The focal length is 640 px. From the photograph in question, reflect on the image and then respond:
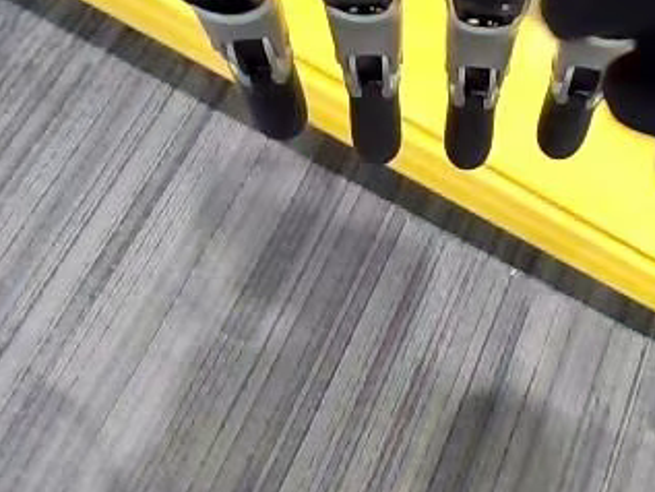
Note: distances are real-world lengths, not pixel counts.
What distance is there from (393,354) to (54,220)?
1.055ft

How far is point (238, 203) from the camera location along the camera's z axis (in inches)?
25.30

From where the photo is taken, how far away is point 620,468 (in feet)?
2.063

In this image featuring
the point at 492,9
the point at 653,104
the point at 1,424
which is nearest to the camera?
the point at 653,104

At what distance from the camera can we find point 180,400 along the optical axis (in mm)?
596

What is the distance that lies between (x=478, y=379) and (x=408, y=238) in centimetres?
16.1

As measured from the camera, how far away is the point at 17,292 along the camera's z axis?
0.604 metres

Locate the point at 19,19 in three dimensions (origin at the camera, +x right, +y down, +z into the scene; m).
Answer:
(-0.272, -0.203, 0.664)

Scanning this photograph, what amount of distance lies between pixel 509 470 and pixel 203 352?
316mm

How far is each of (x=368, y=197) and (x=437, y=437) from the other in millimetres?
250

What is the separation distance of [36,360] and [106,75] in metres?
0.265

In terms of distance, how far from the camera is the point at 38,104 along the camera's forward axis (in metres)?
0.645

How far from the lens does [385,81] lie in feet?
0.521

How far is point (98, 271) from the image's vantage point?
615mm

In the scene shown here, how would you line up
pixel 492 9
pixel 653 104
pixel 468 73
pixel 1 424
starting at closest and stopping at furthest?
pixel 653 104
pixel 492 9
pixel 468 73
pixel 1 424

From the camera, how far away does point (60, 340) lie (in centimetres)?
59.9

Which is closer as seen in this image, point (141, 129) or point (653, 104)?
point (653, 104)

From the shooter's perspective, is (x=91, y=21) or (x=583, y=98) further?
(x=91, y=21)

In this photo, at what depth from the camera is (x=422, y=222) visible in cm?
66.1

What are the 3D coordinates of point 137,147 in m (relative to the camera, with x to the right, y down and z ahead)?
(-0.170, -0.089, 0.645)

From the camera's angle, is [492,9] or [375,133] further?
[375,133]

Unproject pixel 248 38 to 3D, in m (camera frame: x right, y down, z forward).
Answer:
(-0.015, -0.041, 0.136)

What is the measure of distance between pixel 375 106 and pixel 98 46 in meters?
0.564
